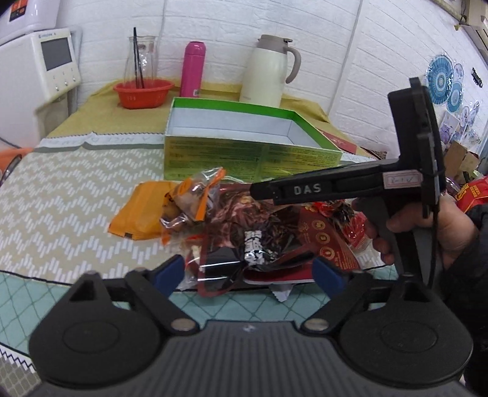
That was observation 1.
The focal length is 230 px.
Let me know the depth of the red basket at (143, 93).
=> 18.9 inches
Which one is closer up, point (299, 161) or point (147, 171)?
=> point (147, 171)
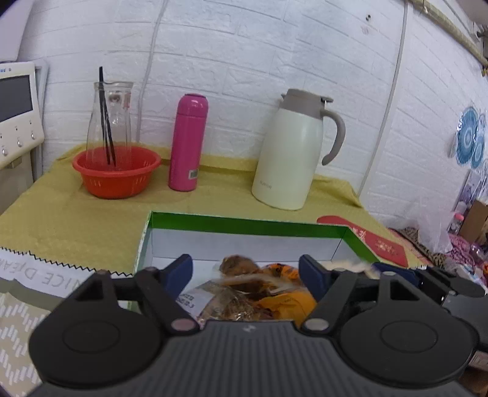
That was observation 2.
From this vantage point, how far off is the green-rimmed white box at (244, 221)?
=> 11.0 inches
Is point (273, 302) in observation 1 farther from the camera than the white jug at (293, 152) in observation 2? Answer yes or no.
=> no
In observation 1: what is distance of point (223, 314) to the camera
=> 6.9 inches
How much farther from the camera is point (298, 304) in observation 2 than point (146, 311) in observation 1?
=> 4.1 inches
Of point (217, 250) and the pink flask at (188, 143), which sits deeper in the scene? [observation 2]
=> the pink flask at (188, 143)
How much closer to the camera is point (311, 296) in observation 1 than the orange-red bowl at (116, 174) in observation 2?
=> 4.9 inches
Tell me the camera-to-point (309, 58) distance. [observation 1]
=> 27.4 inches
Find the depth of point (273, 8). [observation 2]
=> 15.8 inches
